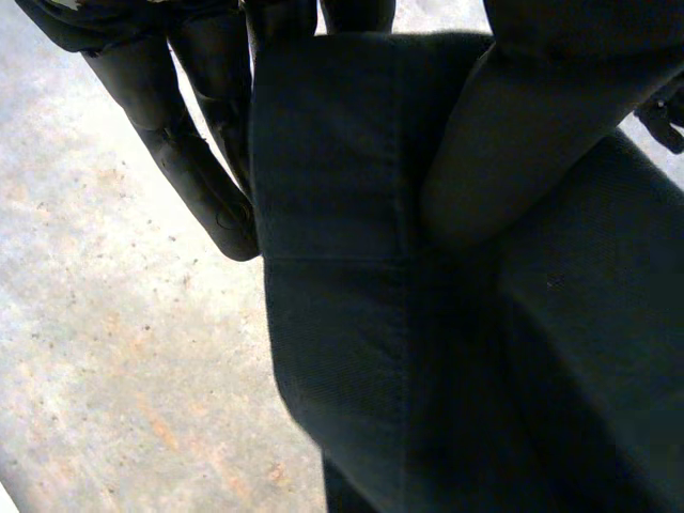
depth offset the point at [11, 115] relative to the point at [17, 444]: 0.113 meters
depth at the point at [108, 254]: 0.733 meters
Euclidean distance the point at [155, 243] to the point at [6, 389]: 0.325 meters
